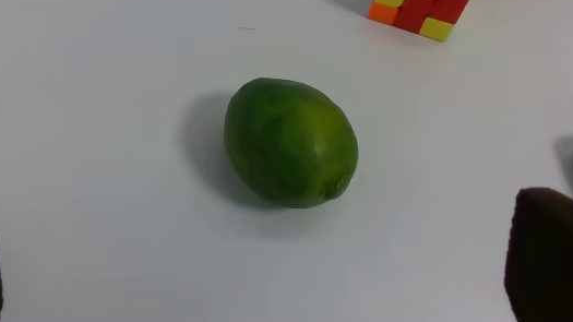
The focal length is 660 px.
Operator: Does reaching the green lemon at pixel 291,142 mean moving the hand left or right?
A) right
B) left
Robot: A
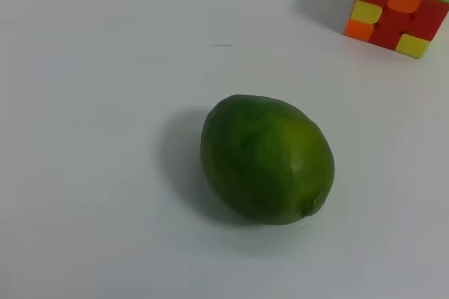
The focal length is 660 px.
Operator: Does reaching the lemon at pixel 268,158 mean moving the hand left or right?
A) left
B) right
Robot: B
